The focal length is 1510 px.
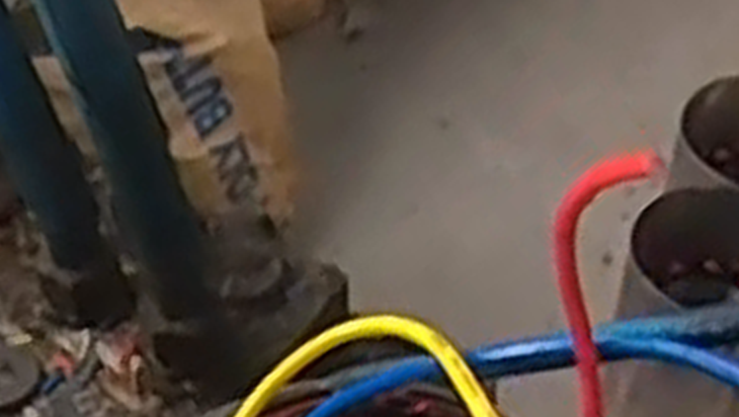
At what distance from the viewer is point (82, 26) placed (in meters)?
0.508

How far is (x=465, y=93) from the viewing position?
1.357 metres

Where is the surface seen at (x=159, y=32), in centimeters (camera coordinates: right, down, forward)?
(-14.6, -12.2, 104.4)

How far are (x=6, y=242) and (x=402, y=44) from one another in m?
0.722

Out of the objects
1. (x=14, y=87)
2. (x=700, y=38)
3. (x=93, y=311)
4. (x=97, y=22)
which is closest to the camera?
(x=97, y=22)

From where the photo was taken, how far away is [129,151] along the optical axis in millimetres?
544

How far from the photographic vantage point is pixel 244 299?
2.142 feet

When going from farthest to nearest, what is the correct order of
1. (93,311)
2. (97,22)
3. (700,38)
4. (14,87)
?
(700,38) > (93,311) > (14,87) > (97,22)

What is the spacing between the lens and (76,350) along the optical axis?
62.7 centimetres

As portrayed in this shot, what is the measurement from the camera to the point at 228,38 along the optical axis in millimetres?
1057

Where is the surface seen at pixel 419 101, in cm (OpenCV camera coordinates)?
(4.4, -9.3, 133.4)

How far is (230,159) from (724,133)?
1.136ft

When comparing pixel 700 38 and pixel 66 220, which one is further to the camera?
pixel 700 38

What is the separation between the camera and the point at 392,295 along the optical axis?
3.847 ft

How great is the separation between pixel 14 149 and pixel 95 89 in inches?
2.94

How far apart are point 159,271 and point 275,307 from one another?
0.084 m

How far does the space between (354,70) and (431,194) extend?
0.206 metres

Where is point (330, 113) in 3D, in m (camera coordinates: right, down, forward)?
(-0.035, -0.084, 1.336)

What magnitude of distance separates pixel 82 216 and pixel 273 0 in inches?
29.45

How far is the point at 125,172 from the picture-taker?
549 mm

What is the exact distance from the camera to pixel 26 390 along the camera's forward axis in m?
0.611

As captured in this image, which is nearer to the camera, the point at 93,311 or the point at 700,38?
the point at 93,311
